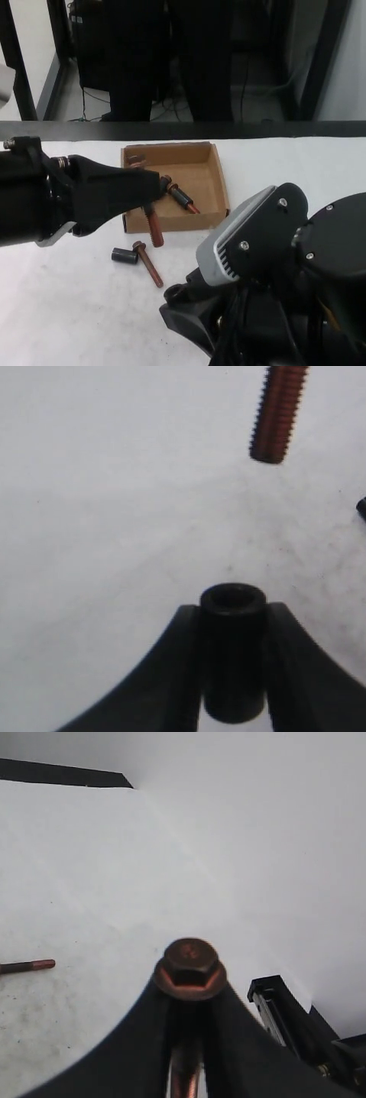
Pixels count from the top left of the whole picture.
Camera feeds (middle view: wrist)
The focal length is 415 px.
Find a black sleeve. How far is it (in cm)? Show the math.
Location: (233, 670)
Edges: (233, 583), (233, 724)
Size in the image = 724 - 583 = 141 px
Physical size ≈ 3.7 cm
Depth = focal length · physical size / size in the image = 415 · 3.7 / 141 = 10.9 cm
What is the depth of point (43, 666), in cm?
31.3
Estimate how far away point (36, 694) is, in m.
0.301
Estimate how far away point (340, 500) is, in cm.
37.8
